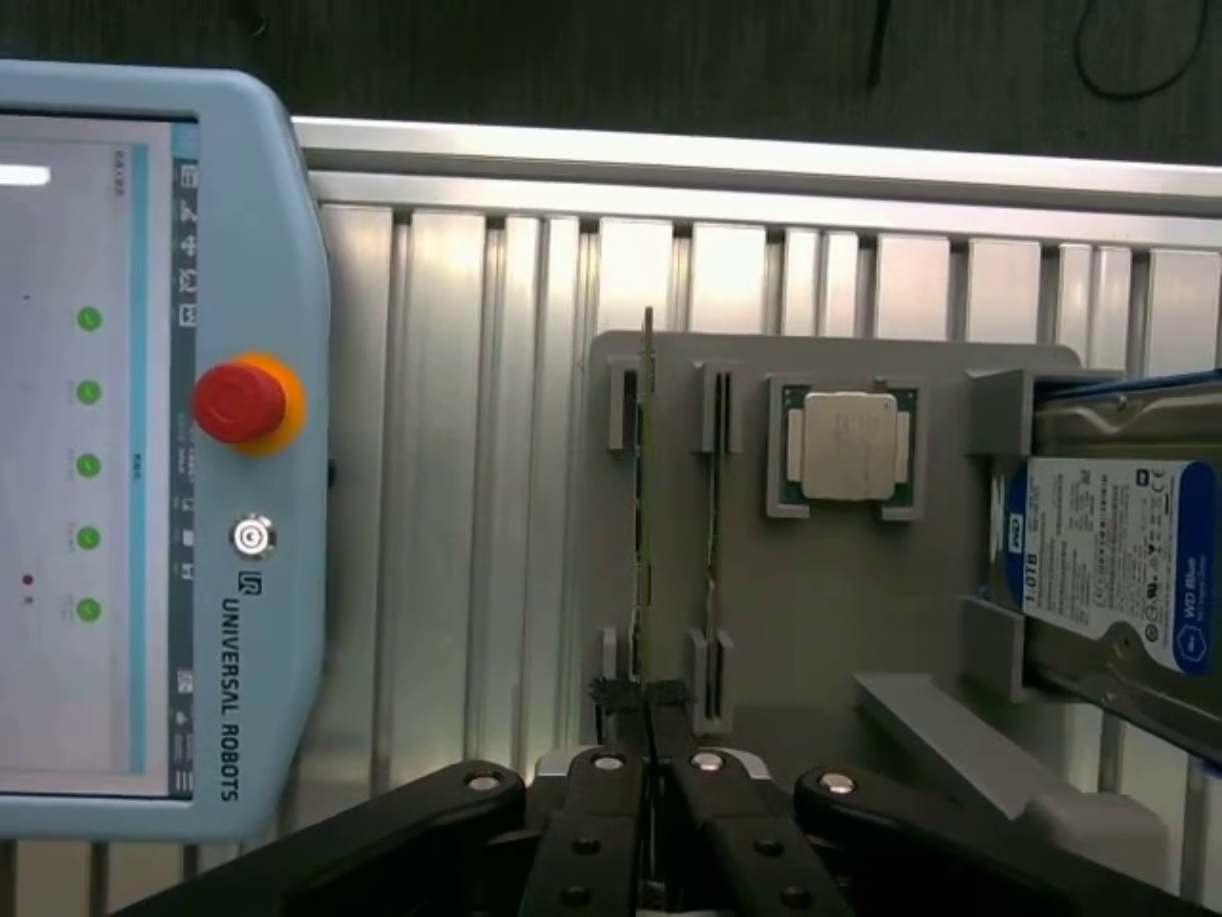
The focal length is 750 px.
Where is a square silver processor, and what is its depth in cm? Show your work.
Location: (850, 430)
Endpoints: (848, 498), (851, 391)
Span in the image = √((851 − 848)² + (498 − 391)²) = 107 px
Physical span ≈ 4.3 cm
Depth = focal length × physical span ÷ span in the image = 750 × 4.3 ÷ 107 = 30.1 cm
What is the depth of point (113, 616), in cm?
28.9
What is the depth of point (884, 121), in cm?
118.3
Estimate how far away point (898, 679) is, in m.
0.316
